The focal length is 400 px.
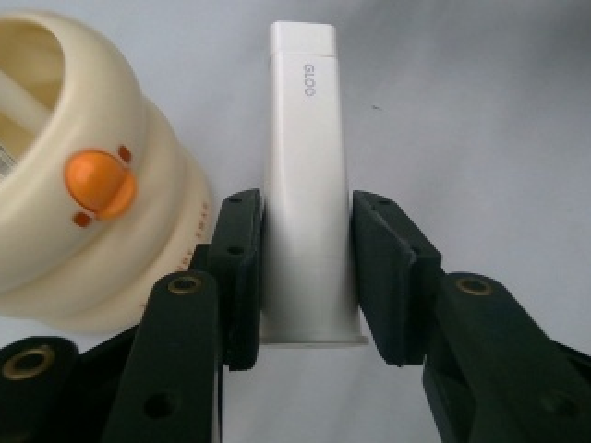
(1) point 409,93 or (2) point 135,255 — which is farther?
(1) point 409,93

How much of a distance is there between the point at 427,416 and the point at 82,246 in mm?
134

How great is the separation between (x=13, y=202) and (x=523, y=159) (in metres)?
0.199

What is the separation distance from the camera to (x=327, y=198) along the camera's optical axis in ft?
0.336

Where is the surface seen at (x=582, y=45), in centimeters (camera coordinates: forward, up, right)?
(21.0, 9.0, 14.7)

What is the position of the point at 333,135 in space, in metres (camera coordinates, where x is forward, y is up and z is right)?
(0.113, 0.024, 0.010)

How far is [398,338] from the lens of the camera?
8.1 cm

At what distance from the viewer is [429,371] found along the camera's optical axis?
0.078 metres

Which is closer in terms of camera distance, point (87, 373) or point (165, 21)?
point (87, 373)

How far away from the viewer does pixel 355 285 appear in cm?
9.9

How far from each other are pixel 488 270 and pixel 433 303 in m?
0.104

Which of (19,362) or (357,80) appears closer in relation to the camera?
(19,362)

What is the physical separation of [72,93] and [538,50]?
221 millimetres

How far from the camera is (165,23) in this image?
0.863ft

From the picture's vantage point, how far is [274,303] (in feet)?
0.308

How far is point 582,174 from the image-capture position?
18.1 centimetres

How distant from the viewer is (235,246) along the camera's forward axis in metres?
0.081

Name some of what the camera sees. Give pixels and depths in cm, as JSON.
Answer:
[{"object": "orange bump", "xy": [100, 181], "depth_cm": 10.5}, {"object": "white stick-shaped case", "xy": [307, 185], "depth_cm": 10.2}]
